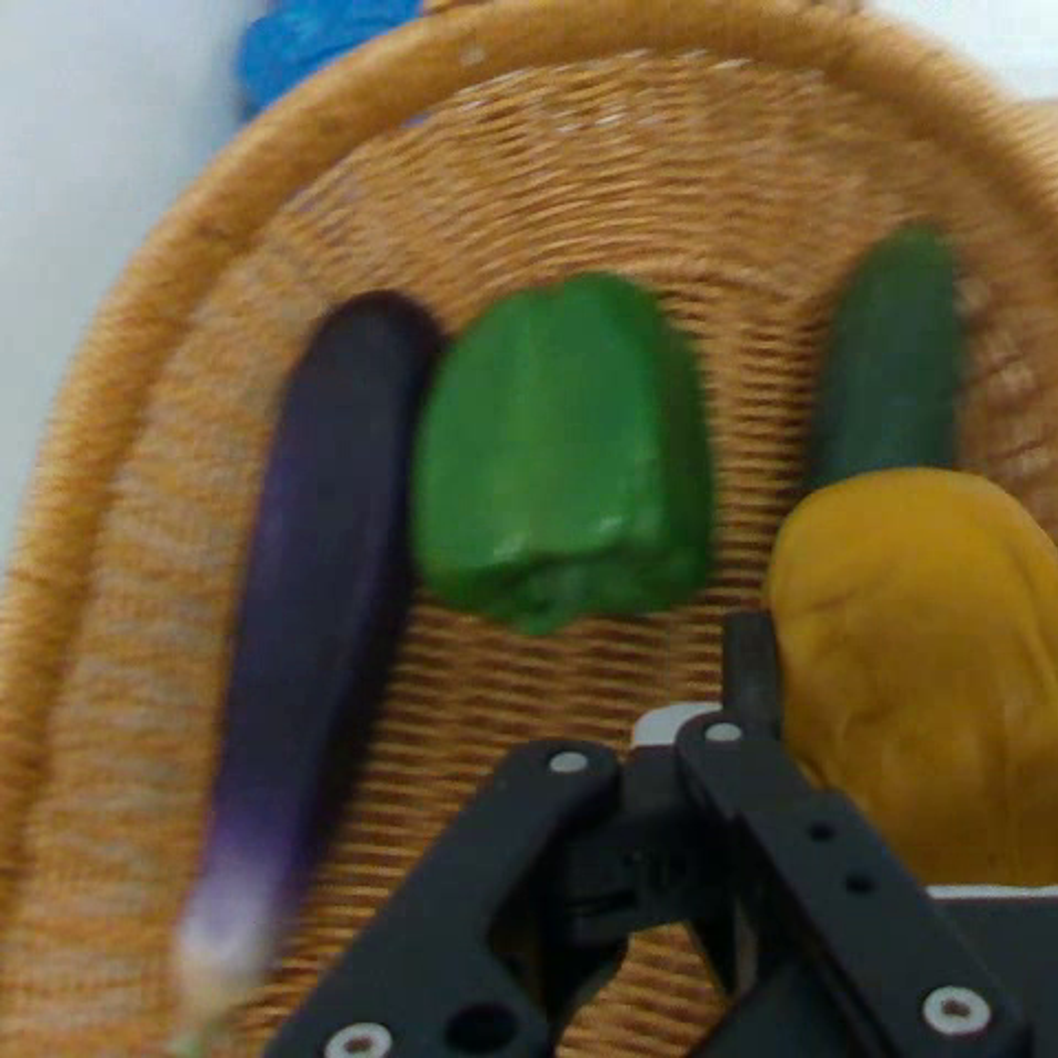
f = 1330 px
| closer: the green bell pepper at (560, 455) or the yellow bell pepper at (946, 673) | yellow bell pepper |
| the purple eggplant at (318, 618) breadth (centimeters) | 3.7 |
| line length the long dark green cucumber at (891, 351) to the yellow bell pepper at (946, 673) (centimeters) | 15.7 |
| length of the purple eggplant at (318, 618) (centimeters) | 18.0 |
